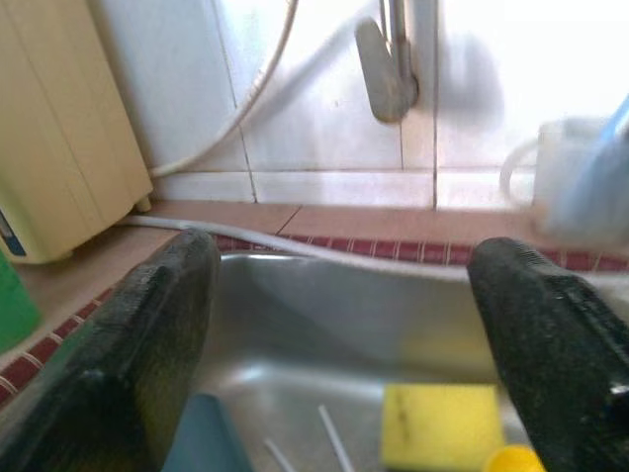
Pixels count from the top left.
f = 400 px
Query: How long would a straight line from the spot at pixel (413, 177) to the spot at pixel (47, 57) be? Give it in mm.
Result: 330 millimeters.
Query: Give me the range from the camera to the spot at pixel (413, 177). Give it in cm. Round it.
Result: 37 centimeters.
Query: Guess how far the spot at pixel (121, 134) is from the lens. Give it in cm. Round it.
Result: 40 centimeters.
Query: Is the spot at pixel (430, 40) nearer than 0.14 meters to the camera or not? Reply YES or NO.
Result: NO.
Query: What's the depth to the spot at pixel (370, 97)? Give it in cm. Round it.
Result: 27 centimeters.
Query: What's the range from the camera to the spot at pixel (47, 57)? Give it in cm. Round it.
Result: 33 centimeters.
